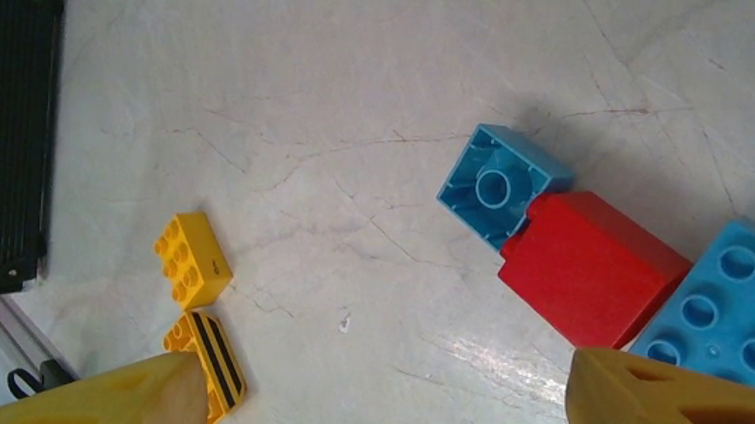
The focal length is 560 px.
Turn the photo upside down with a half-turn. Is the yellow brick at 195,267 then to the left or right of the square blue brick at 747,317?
Right
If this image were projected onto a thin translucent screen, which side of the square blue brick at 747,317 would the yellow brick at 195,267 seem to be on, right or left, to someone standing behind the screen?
Right
